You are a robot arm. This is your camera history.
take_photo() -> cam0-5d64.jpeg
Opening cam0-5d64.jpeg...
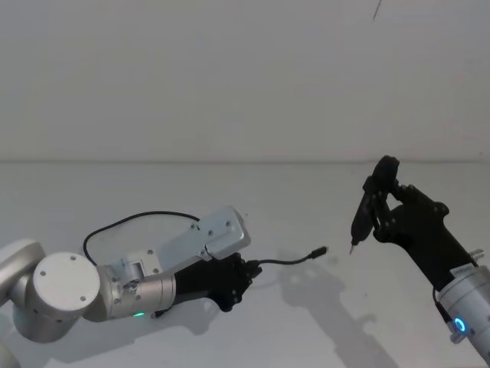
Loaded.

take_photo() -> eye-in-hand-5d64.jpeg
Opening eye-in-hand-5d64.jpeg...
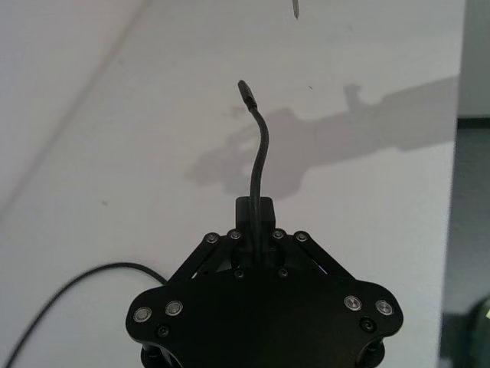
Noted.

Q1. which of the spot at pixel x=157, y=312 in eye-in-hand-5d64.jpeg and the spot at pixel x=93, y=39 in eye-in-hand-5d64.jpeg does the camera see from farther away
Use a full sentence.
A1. Between the spot at pixel x=93, y=39 in eye-in-hand-5d64.jpeg and the spot at pixel x=157, y=312 in eye-in-hand-5d64.jpeg, the one that lies farther from the camera is the spot at pixel x=93, y=39 in eye-in-hand-5d64.jpeg.

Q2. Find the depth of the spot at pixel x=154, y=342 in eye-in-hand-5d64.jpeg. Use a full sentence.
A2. The distance between the camera and the spot at pixel x=154, y=342 in eye-in-hand-5d64.jpeg comes out to 9.0 cm.

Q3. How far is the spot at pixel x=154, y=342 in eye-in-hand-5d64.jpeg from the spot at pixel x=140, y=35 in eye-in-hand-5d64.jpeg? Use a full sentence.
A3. Measured point to point, the spot at pixel x=154, y=342 in eye-in-hand-5d64.jpeg and the spot at pixel x=140, y=35 in eye-in-hand-5d64.jpeg are 58.6 cm apart.

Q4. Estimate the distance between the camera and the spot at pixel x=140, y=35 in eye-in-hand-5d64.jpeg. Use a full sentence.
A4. The distance between the lens and the spot at pixel x=140, y=35 in eye-in-hand-5d64.jpeg is 54.9 cm.

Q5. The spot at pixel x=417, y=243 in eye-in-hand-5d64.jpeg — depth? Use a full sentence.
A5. The spot at pixel x=417, y=243 in eye-in-hand-5d64.jpeg has a depth from the camera of 20.8 cm.

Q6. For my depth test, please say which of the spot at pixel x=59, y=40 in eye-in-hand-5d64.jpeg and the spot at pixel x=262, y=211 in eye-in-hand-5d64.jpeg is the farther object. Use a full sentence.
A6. In terms of distance to the camera, between the spot at pixel x=59, y=40 in eye-in-hand-5d64.jpeg and the spot at pixel x=262, y=211 in eye-in-hand-5d64.jpeg the larger belongs to the spot at pixel x=59, y=40 in eye-in-hand-5d64.jpeg.

